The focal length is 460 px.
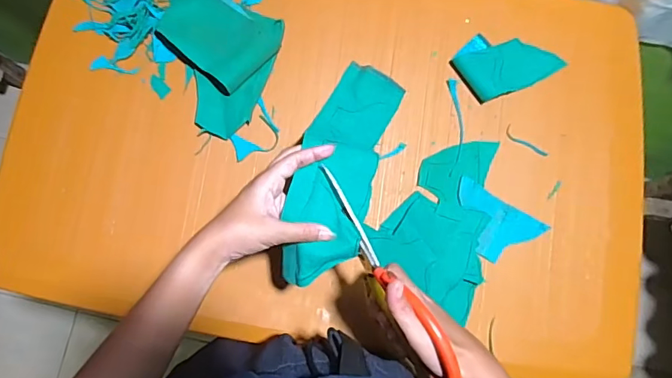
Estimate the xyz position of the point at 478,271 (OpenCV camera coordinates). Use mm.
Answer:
(155, 90, 537)

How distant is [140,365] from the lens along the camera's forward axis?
0.340 m

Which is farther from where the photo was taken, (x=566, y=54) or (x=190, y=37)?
(x=566, y=54)

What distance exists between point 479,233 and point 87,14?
55.3 cm

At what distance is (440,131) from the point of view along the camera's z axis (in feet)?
1.873

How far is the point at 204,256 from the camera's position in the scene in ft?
1.243

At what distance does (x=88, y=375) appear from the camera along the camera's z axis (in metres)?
0.333

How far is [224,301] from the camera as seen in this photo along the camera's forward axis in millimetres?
510

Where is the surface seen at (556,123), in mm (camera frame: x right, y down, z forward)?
(262, -80, 586)

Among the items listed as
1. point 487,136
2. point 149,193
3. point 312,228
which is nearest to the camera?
point 312,228

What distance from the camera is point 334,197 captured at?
43.2 centimetres

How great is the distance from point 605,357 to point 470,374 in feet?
0.825

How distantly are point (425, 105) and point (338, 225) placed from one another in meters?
0.227

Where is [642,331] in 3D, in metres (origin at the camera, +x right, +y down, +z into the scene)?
(0.761, 0.353, 1.262)

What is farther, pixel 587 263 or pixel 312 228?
pixel 587 263

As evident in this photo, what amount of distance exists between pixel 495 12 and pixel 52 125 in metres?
0.565

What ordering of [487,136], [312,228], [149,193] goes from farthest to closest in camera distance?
[487,136] > [149,193] > [312,228]

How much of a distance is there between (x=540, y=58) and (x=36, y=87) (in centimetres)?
61.4

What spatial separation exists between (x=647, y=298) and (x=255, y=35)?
1234mm

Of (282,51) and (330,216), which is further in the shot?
(282,51)

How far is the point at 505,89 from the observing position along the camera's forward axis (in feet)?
1.886

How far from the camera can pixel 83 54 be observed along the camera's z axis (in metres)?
0.545

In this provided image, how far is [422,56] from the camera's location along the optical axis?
587 mm
